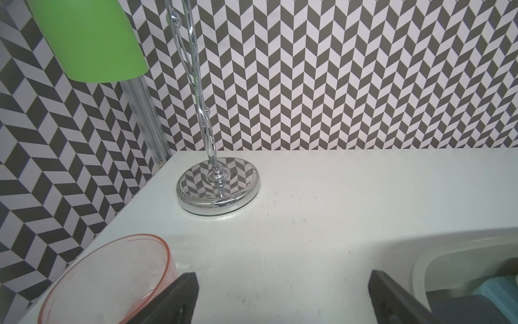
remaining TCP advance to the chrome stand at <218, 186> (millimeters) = 198
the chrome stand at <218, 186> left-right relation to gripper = left
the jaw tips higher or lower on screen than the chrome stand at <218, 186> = lower
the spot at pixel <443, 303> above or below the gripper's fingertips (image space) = below
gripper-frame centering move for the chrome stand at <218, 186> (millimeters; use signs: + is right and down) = [-83, 76]
